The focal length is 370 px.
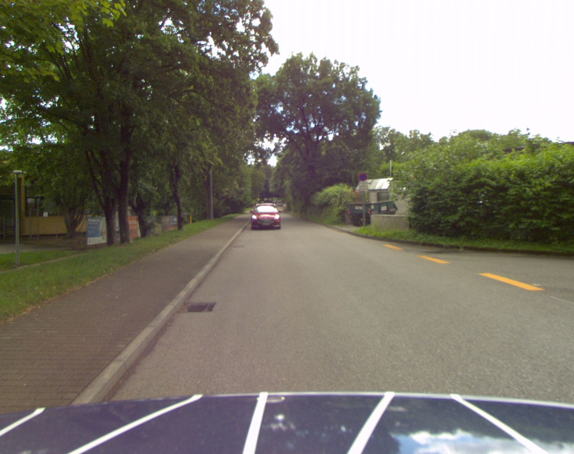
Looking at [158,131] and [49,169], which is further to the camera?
[49,169]

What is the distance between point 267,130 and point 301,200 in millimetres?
12060

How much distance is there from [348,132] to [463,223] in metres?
31.1

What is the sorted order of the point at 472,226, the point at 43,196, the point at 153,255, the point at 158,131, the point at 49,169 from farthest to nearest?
1. the point at 43,196
2. the point at 49,169
3. the point at 472,226
4. the point at 153,255
5. the point at 158,131

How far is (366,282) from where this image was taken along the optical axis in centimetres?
792

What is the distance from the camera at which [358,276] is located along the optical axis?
8.54 meters

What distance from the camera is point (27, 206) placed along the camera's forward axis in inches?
984

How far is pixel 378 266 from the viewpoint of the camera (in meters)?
9.81

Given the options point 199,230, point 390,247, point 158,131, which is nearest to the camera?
point 158,131

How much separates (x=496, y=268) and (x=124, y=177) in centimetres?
1132

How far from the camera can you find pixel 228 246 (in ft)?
46.6

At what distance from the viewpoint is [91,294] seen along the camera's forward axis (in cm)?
654

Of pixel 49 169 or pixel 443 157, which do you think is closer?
pixel 443 157

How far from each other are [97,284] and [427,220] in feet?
36.2

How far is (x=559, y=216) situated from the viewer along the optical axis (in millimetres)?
10777

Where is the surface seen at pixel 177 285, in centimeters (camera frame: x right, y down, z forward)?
(-225, 117, 751)

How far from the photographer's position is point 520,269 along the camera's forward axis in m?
9.05

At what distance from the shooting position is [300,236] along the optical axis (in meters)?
18.5

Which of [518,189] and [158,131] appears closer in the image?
[158,131]

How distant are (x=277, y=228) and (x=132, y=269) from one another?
15.8 m

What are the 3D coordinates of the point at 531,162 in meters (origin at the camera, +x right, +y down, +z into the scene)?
(7.12, -1.90, 11.31)

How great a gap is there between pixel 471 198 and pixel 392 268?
194 inches

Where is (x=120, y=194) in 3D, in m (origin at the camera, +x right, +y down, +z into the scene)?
(-5.75, -1.10, 12.38)
